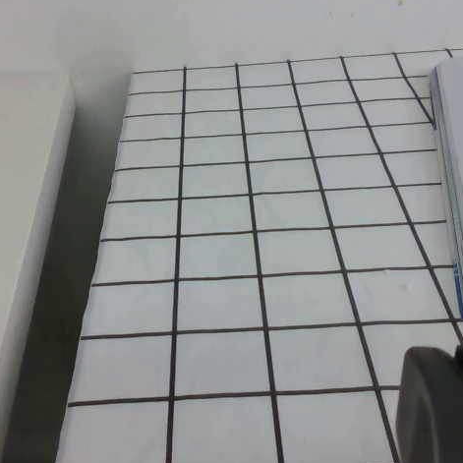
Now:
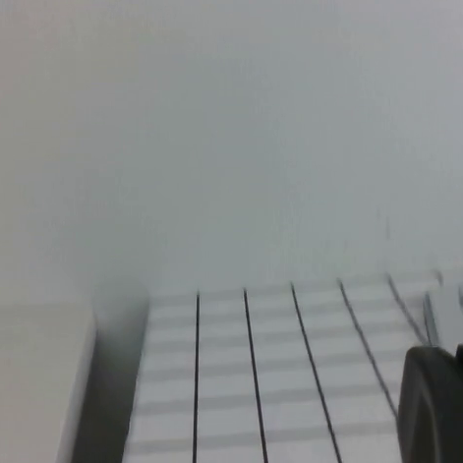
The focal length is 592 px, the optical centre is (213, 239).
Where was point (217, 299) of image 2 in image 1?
[206, 69]
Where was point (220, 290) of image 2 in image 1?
[210, 60]
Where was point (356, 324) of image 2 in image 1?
[356, 96]
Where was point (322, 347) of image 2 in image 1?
[318, 118]
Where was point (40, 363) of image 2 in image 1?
[15, 130]
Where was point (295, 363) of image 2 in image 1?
[288, 133]
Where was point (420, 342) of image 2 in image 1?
[423, 113]
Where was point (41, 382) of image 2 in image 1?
[17, 149]
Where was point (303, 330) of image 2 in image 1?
[298, 102]
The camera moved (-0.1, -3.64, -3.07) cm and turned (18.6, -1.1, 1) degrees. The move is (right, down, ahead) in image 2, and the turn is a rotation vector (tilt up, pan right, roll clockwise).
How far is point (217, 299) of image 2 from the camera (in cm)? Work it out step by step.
Match in image 1: (206, 69)
Lens distortion: small
With the camera's turn undone = (206, 69) rotated by (-18.6, 1.1, -1) degrees = (216, 266)
Shift in y = 266 - 299 = -33 px
Pixels from centre = 266 - 239 = 27 px
Depth = (focal length * move down - pixels from centre * move ahead) / shift = (592 * (-3.64) - 27 * (-3.07)) / (-33) = (-2154.88 - (-82.89)) / (-33) = -2071.99 / (-33) = 62.8 cm
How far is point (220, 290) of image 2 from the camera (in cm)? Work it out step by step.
Match in image 1: (210, 60)
Lens distortion: small
With the camera's turn undone = (210, 60) rotated by (-18.6, 1.1, -1) degrees = (220, 257)
Shift in y = 257 - 290 = -33 px
Pixels from centre = 257 - 239 = 18 px
Depth = (focal length * move down - pixels from centre * move ahead) / shift = (592 * (-3.64) - 18 * (-3.07)) / (-33) = (-2154.88 - (-55.26)) / (-33) = -2099.62 / (-33) = 63.6 cm
